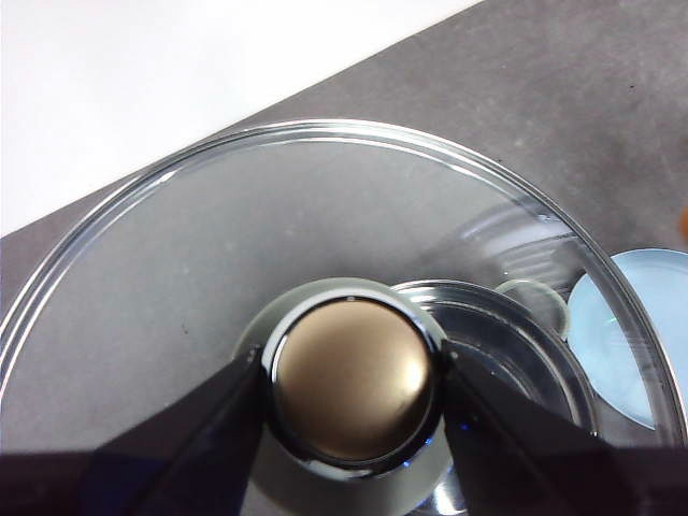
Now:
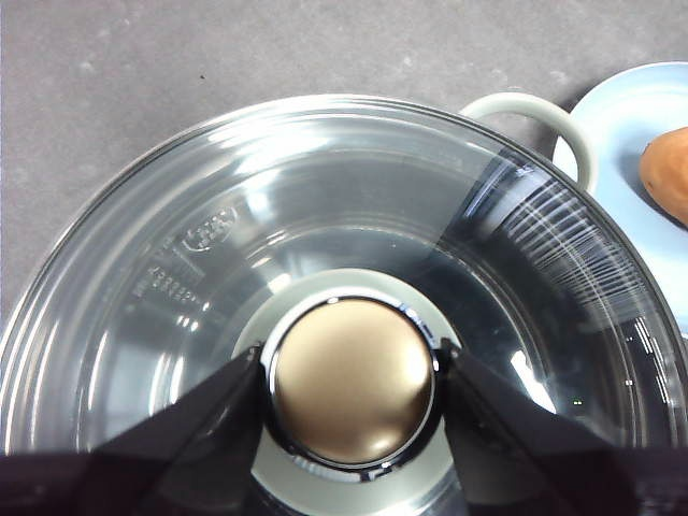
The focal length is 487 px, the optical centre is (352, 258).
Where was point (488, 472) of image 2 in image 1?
on the gripper
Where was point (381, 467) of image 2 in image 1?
moved
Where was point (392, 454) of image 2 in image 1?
moved
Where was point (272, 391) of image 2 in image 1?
moved
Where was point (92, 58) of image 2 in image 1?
[296, 226]
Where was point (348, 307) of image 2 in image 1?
moved
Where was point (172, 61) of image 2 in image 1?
[341, 231]
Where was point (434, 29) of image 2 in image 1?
[503, 219]
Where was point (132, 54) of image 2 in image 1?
[319, 225]
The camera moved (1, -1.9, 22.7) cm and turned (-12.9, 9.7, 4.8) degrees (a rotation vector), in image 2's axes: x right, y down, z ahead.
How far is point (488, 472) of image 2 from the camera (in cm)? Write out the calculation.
Match in image 1: it moves with the camera, so can't triangulate
Depth by eye: about 10.9 cm
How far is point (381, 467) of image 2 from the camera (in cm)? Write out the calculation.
Match in image 1: it moved, so can't triangulate
Depth by eye: about 11.4 cm
